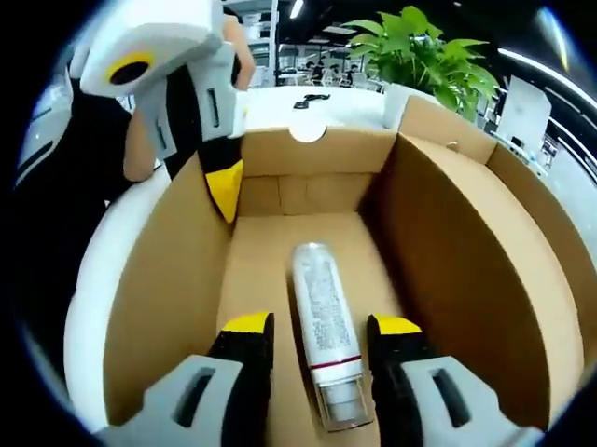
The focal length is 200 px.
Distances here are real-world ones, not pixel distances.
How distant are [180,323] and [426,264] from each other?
0.160 metres

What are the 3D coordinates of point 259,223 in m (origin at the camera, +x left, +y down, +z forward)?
(0.051, -0.003, 0.191)

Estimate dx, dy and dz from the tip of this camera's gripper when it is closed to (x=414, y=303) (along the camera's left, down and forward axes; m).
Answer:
(-0.070, 0.005, 0.003)

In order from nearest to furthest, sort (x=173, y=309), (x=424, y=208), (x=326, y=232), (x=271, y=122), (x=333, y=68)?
(x=173, y=309) → (x=424, y=208) → (x=326, y=232) → (x=271, y=122) → (x=333, y=68)

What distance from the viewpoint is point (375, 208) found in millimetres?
195

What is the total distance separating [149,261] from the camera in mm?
64

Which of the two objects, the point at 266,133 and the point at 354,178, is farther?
the point at 354,178

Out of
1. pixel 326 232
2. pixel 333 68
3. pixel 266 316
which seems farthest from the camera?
pixel 333 68

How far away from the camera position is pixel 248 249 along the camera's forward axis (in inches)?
6.67

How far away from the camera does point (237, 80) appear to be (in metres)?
0.101

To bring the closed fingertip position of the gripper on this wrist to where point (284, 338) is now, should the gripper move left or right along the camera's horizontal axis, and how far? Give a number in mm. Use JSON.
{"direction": "left", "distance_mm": 29}

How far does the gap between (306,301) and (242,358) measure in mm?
52

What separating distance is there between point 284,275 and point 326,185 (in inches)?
3.46

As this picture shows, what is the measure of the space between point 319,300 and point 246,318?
4.2 centimetres

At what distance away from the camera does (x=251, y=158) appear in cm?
14.7

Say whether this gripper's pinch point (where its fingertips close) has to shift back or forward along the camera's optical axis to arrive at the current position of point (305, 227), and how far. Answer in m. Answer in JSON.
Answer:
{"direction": "forward", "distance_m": 0.062}

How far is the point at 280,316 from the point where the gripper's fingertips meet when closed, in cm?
3.5

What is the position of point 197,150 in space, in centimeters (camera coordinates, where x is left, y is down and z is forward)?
(7.6, -5.1, 10.9)

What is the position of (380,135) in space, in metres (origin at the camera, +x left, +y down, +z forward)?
(-0.057, -0.076, 0.145)

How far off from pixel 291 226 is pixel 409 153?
0.125m

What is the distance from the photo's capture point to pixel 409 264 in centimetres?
14.2

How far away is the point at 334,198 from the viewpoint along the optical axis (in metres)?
0.190

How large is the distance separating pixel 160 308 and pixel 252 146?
0.128 m

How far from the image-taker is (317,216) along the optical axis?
201 mm

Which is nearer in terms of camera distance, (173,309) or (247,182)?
(173,309)

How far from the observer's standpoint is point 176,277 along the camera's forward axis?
0.084m

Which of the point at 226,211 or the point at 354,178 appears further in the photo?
the point at 354,178
